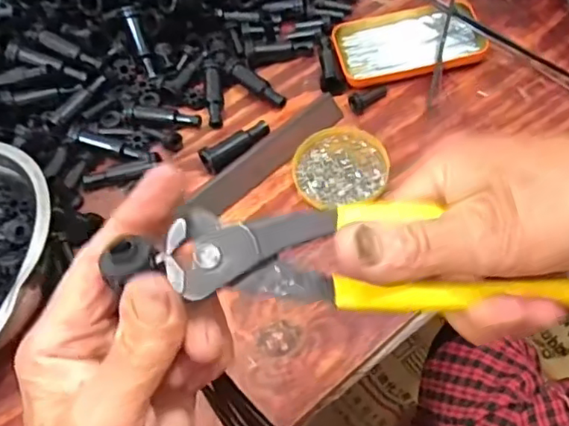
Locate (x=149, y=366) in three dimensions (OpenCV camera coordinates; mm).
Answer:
(-47, 55, 215)

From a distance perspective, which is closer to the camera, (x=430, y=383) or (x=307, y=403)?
(x=307, y=403)

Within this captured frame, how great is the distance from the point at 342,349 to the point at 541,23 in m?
0.399

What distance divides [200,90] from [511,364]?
42.5 cm

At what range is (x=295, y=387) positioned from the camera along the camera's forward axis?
0.430m

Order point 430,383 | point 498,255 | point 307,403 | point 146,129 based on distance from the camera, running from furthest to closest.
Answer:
point 430,383
point 146,129
point 307,403
point 498,255

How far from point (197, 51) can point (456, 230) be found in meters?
0.466

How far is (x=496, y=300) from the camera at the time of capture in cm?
21.5

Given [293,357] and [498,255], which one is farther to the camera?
[293,357]

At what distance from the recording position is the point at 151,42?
0.597 metres

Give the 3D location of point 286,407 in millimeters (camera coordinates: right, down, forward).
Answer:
(3, 142, 424)

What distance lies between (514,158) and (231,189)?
35.0 centimetres

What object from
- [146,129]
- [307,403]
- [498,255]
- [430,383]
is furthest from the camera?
[430,383]

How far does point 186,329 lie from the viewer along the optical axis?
224 millimetres

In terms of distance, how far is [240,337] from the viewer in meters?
0.459

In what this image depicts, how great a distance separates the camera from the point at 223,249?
215 millimetres

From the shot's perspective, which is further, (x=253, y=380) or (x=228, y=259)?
(x=253, y=380)

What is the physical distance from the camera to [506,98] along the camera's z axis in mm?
547

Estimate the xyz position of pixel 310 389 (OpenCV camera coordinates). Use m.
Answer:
(0.020, 0.130, 0.427)

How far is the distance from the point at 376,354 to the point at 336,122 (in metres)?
0.224

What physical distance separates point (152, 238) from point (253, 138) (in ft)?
1.081

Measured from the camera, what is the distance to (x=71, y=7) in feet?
1.952

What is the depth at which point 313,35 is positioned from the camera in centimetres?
60.1
